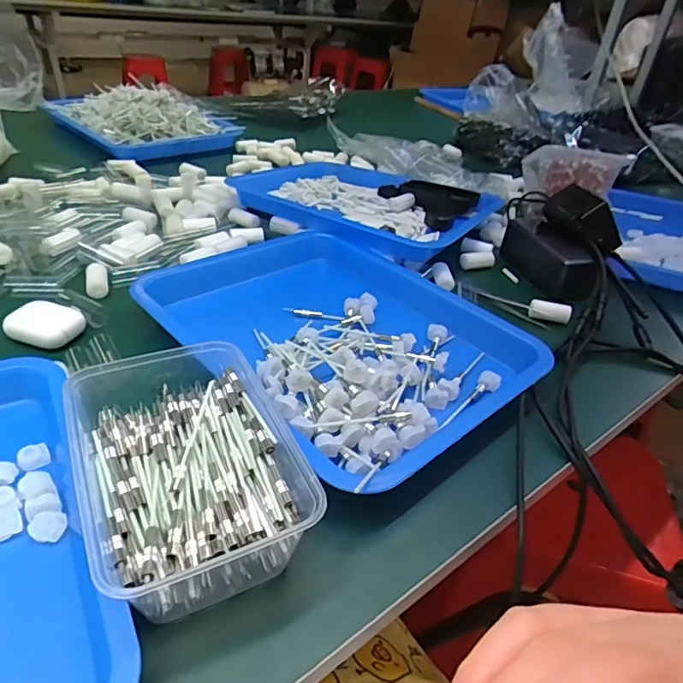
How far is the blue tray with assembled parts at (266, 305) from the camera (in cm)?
49.7
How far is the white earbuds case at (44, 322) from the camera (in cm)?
45.1
